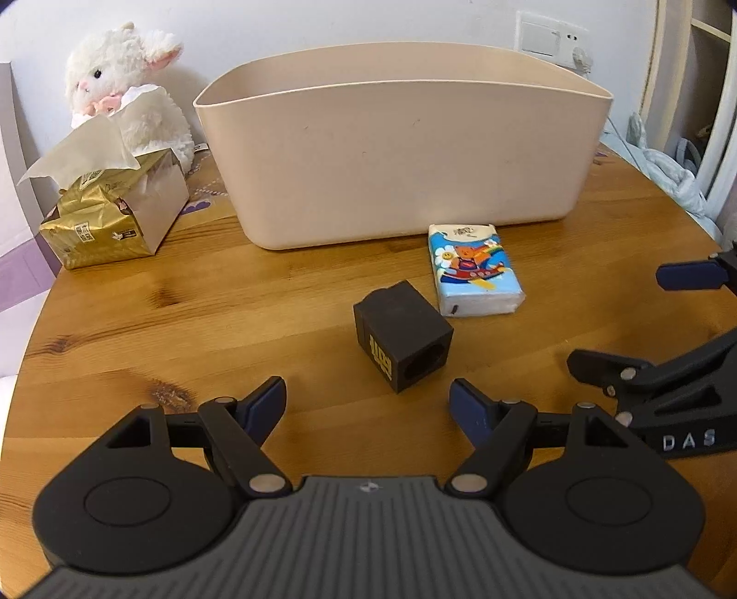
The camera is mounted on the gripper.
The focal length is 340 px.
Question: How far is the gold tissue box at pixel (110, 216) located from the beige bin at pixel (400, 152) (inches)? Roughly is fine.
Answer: 9in.

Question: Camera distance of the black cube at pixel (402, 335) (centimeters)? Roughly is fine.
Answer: 16cm.

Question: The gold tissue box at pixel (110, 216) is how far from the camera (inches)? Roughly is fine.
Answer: 9in.

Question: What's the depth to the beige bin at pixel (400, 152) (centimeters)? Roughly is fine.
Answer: 18cm.

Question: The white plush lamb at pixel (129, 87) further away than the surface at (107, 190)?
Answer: Yep.

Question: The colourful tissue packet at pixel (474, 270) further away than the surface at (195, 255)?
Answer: Nope.

